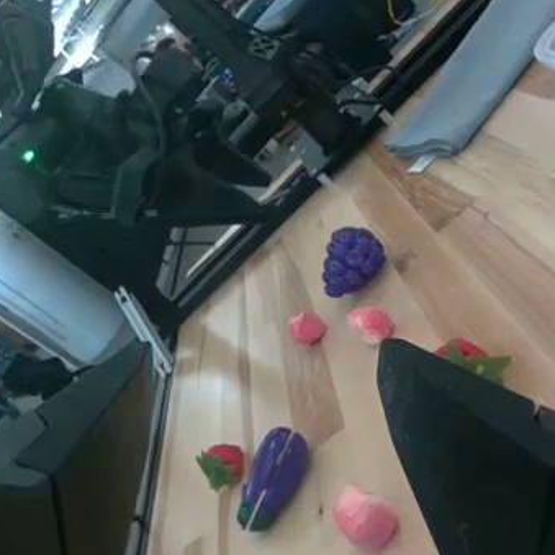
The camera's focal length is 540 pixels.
Prompt: The purple eggplant seen at (277,464) left of gripper?
Response: no

Prompt: What horizontal direction, left or right, takes the red strawberry seen at (220,460) to the produce seen at (354,262) in this picture?
Response: right

Prompt: in the photo, does the produce seen at (354,262) have to go down or up to get to the purple eggplant seen at (277,464)?
Response: down

Prompt: To head to the produce seen at (354,262), should the red strawberry seen at (220,460) move down or up in the image?
Response: up

